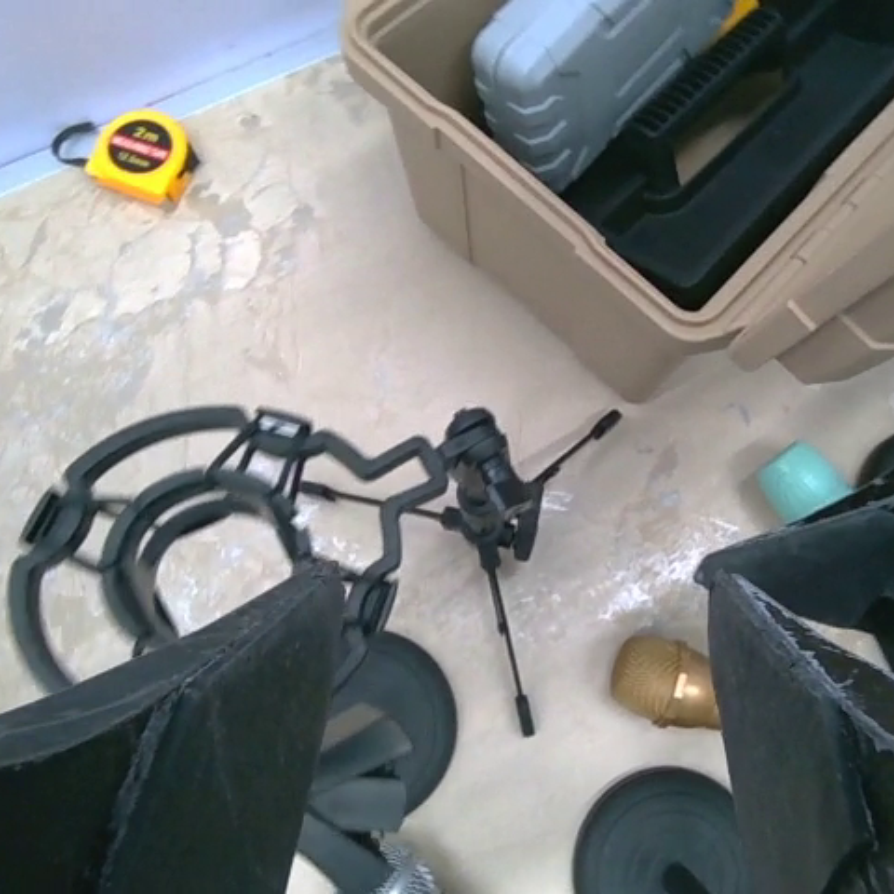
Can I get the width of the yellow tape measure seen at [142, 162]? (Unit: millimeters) 57
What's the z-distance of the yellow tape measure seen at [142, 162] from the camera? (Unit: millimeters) 511
